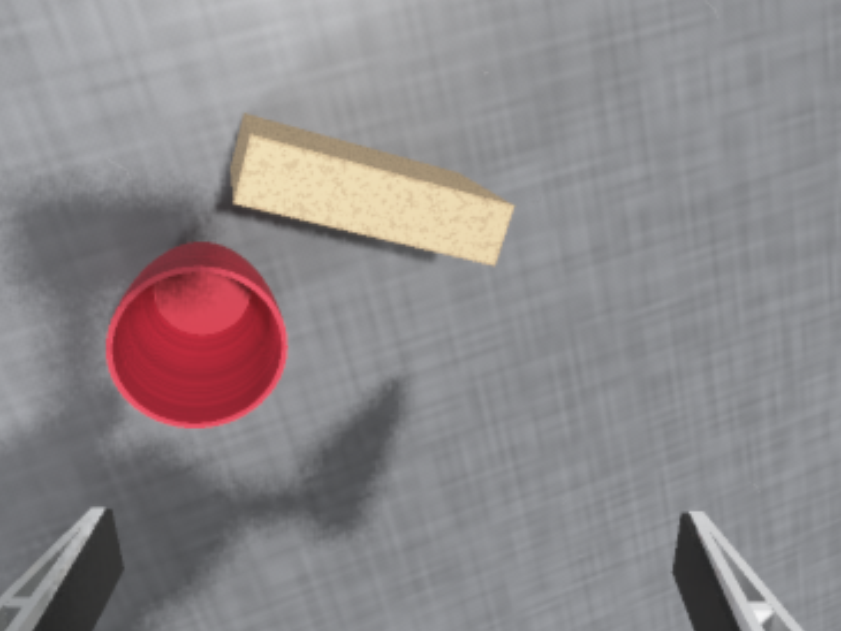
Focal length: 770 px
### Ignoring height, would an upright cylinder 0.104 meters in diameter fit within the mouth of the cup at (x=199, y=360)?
no

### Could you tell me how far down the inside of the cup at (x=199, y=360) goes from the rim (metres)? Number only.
0.054

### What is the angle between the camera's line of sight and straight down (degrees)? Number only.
25

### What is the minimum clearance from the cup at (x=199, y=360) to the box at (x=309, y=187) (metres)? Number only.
0.019

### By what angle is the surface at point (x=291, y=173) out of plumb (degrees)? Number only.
90

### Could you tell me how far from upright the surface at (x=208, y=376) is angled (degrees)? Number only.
8

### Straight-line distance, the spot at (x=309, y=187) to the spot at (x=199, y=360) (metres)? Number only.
0.086

